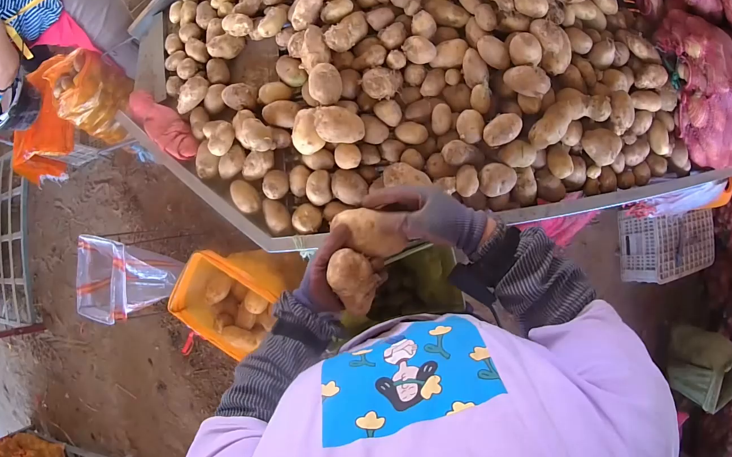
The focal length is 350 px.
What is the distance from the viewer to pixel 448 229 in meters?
0.415

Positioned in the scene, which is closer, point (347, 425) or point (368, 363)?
point (347, 425)

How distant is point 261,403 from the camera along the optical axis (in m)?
0.376

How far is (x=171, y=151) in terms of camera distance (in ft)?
2.115

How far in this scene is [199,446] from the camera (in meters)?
0.305

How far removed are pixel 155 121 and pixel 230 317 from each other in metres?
0.664

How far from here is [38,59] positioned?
151.3cm

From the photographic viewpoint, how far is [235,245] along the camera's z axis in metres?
1.476

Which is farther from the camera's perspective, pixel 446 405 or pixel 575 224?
pixel 575 224

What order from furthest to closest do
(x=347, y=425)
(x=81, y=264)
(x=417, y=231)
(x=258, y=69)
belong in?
(x=81, y=264) > (x=258, y=69) > (x=417, y=231) > (x=347, y=425)

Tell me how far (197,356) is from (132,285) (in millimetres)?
690

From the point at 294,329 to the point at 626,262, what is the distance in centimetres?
182.6

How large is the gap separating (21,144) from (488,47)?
1.830m

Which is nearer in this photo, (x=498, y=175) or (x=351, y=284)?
(x=351, y=284)

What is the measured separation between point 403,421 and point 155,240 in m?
1.652

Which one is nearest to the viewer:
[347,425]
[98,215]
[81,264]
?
[347,425]

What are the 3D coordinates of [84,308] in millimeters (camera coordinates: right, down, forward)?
(-919, 306, 859)

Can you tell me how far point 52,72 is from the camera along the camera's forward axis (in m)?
0.837

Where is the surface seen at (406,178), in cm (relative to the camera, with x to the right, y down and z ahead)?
(6.7, -8.1, 56.7)

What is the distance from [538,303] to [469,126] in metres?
0.323

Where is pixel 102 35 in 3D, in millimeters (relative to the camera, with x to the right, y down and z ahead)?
(-853, -622, 763)

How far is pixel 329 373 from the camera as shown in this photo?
0.317 m

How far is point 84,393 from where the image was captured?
1558 mm
